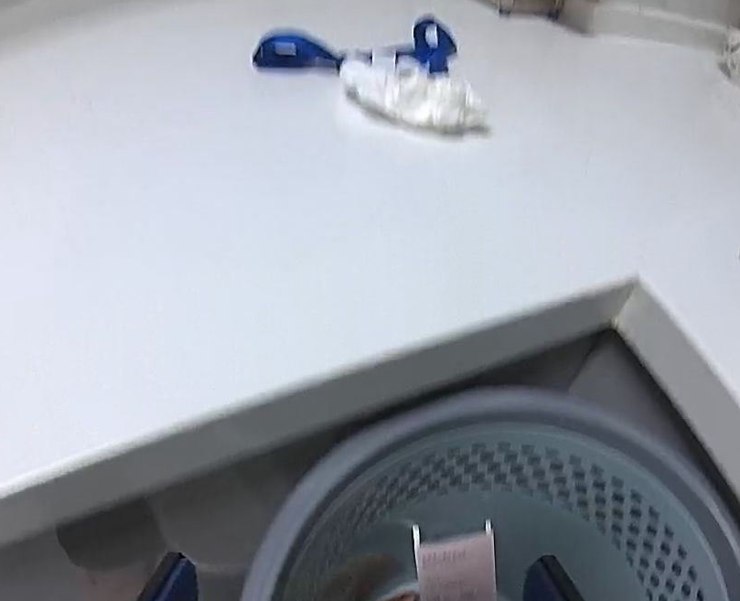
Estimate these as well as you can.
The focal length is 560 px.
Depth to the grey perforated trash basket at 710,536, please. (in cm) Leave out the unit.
24.0
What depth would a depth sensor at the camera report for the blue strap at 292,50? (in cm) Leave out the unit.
37.3
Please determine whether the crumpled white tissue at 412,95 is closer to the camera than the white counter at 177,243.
no
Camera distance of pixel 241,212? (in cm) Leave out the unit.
26.5
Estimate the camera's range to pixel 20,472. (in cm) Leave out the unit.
16.5
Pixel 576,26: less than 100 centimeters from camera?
yes
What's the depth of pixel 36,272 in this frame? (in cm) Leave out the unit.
23.3
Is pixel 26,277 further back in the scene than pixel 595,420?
no
